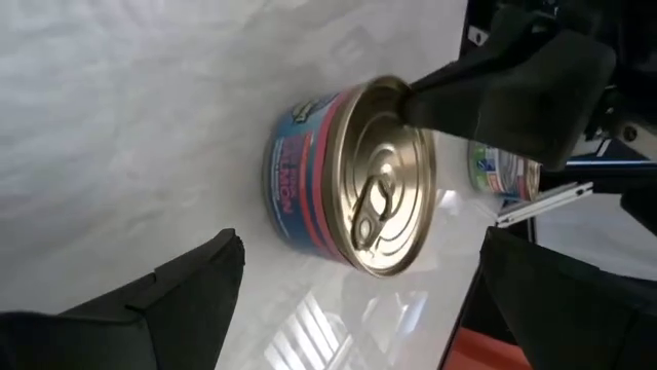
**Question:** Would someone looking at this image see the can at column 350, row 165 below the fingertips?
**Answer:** no

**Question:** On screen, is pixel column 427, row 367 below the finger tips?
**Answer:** yes

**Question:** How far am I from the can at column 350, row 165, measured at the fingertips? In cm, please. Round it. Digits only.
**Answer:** 3

